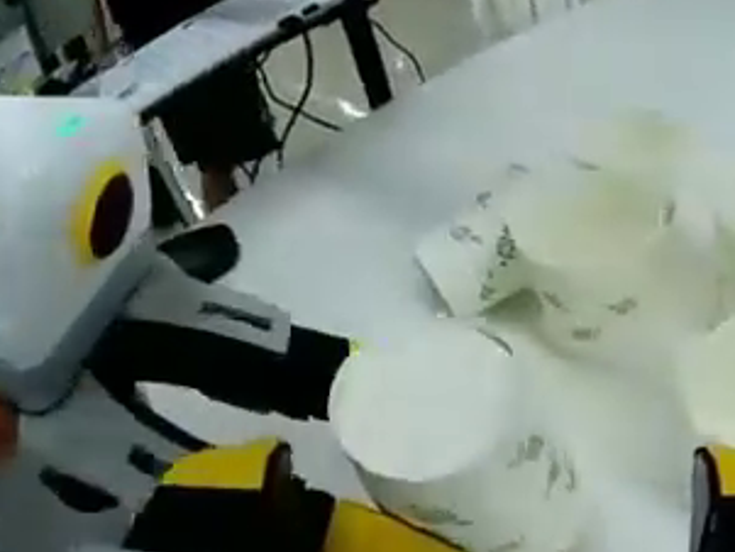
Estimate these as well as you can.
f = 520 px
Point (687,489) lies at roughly 188 mm from the camera.
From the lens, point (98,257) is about 126 mm away.
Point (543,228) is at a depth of 239 mm.
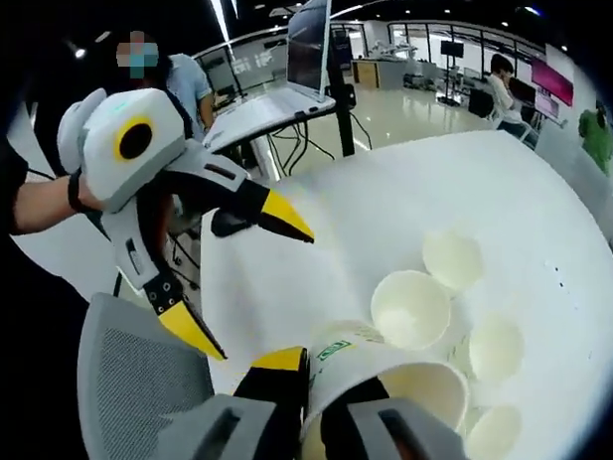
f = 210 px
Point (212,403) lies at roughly 43 mm from the camera.
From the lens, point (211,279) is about 312 mm away.
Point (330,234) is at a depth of 322 mm.
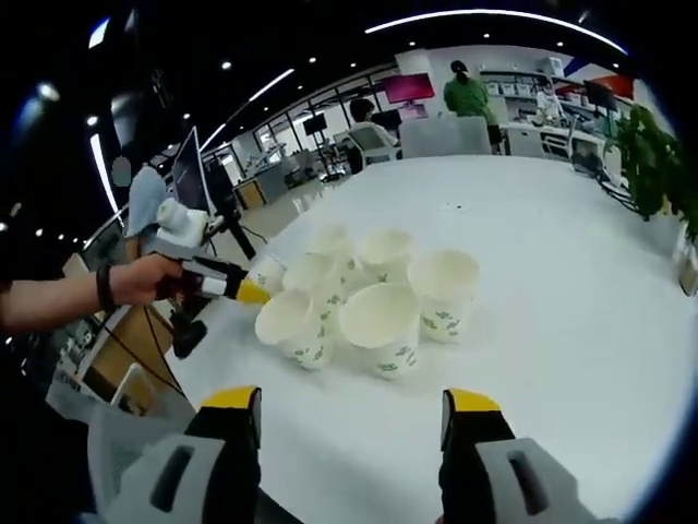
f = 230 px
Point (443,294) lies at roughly 191 mm from the camera.
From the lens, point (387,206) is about 572 mm away.
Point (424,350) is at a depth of 238 mm.
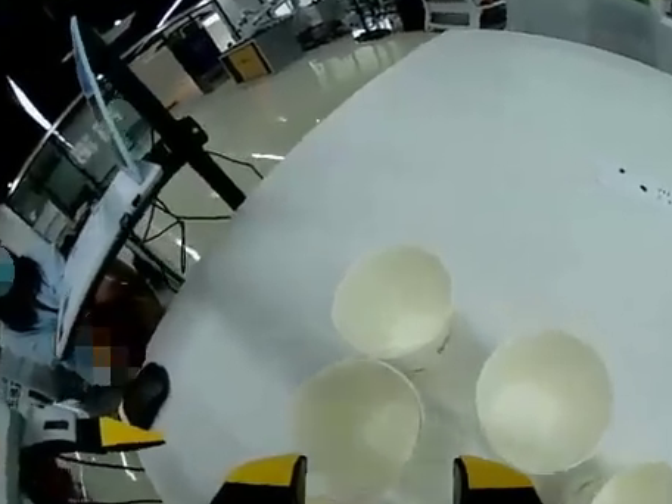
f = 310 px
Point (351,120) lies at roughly 499 mm from the camera.
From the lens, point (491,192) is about 290 mm away.
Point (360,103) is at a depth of 528 mm.
